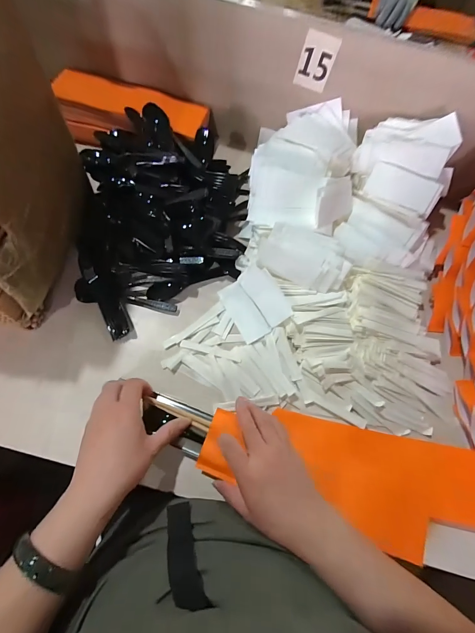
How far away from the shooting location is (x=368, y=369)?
42.6 centimetres

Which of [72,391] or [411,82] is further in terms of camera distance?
[411,82]

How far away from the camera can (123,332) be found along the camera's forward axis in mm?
436

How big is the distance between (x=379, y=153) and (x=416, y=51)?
0.495 feet

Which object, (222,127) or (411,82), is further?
(222,127)

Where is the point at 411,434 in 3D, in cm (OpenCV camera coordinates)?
(24.5, 16.7, 41.6)

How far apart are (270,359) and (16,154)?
1.284 ft

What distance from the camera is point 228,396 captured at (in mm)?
413

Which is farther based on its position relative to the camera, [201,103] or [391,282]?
[201,103]

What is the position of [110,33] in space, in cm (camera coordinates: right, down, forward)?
(-20.6, -46.1, 47.9)

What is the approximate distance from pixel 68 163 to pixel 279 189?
0.30 m

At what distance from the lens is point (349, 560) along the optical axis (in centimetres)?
28.1

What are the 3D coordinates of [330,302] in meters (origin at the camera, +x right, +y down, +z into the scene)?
(0.144, -0.022, 0.457)

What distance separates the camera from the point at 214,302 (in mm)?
465

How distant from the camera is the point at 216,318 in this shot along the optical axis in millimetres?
456

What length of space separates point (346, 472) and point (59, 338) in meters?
0.43

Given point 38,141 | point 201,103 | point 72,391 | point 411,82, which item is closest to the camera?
point 38,141

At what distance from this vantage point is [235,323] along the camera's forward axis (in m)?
0.46

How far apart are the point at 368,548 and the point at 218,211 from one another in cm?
48.8

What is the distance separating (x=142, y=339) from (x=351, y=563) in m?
0.36

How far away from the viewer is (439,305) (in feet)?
1.61

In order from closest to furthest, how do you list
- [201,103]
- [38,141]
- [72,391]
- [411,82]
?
1. [38,141]
2. [72,391]
3. [411,82]
4. [201,103]

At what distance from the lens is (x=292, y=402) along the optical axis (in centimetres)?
42.1
